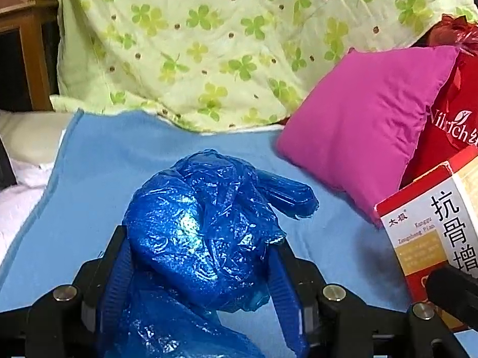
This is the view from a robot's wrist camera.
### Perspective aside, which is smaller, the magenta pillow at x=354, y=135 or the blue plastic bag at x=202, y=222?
The blue plastic bag.

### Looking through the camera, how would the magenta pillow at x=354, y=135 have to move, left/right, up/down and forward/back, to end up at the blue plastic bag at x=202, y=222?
Left 30.9 cm; down 5.8 cm; back 46.0 cm.

